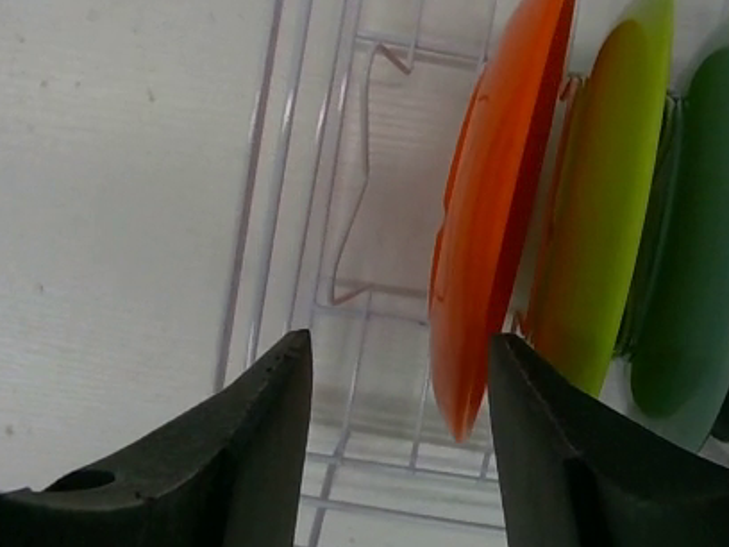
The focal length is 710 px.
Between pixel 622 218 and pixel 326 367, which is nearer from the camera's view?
pixel 622 218

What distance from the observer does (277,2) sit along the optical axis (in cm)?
28.2

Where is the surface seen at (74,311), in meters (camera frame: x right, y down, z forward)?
(-0.121, 0.016, 0.301)

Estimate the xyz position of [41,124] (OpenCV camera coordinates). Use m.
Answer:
(-0.131, -0.061, 0.290)

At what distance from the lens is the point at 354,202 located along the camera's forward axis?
293 millimetres

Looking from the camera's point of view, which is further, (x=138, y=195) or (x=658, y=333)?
(x=138, y=195)

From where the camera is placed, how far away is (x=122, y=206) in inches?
11.58

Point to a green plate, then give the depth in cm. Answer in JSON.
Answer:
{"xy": [720, 227], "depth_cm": 15.8}

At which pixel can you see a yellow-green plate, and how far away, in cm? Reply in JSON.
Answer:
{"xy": [613, 202], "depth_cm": 15.5}

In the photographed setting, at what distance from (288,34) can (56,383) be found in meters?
0.175

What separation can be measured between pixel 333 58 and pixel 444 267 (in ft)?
0.466

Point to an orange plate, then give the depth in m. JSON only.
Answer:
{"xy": [497, 202], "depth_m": 0.153}

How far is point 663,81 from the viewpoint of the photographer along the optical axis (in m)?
0.152

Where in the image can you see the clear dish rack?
[336,58]

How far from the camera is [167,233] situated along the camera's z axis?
296 millimetres

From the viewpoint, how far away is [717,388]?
0.163 meters

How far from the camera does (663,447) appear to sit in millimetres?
84

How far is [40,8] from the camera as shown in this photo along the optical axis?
0.930 feet

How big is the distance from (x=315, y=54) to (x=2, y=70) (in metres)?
0.126

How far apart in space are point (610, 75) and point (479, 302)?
66mm

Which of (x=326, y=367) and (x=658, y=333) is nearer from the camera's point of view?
(x=658, y=333)
